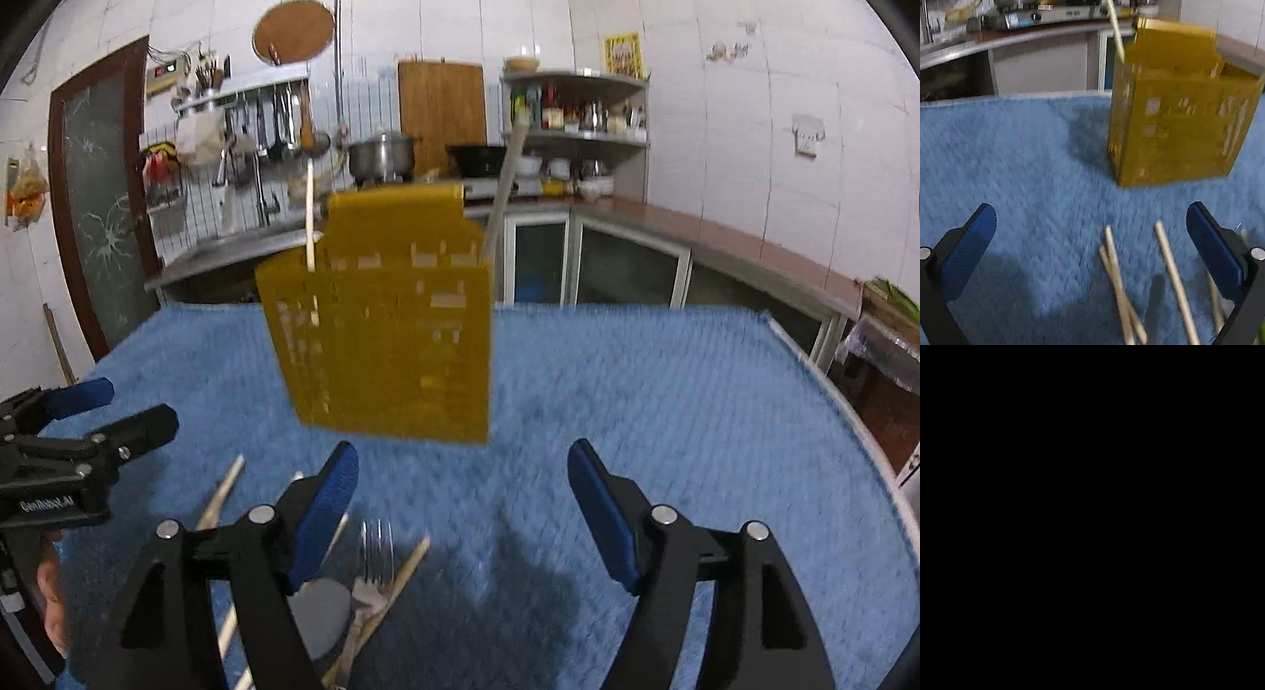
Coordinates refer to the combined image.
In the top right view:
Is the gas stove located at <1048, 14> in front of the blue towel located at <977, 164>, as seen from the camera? No
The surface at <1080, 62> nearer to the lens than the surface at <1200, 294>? No
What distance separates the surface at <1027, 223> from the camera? Roughly 215 mm
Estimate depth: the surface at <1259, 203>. Roughly 236 mm
